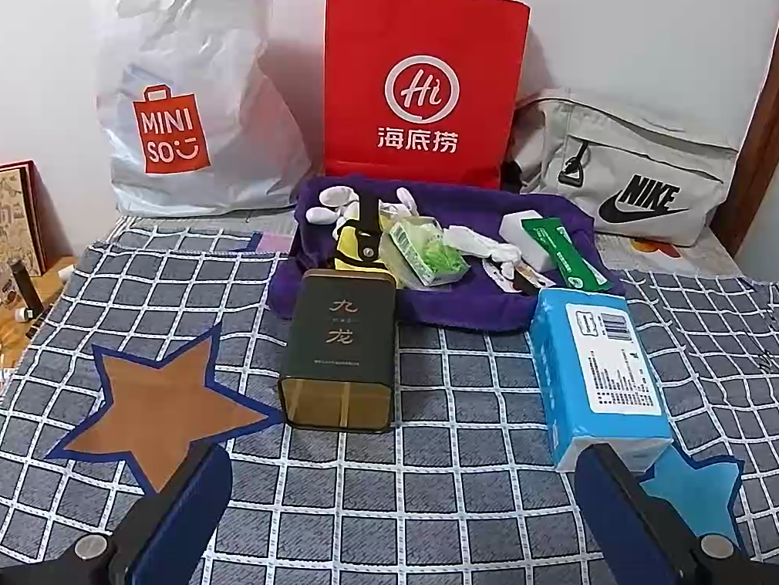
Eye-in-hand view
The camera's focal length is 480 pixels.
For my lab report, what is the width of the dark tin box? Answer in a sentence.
The dark tin box measures 0.076 meters across.
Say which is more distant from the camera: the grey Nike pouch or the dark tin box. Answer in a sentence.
Of the grey Nike pouch and the dark tin box, the one farther from the camera is the grey Nike pouch.
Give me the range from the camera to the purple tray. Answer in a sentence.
The z-distance from the camera to the purple tray is 0.425 meters.
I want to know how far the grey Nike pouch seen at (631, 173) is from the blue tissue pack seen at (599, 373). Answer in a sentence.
In the real scene, the grey Nike pouch and the blue tissue pack are separated by 0.343 meters, point to point.
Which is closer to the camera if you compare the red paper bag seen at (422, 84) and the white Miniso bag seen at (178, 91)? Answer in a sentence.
Measured from the camera, the closer of the red paper bag seen at (422, 84) and the white Miniso bag seen at (178, 91) is the white Miniso bag.
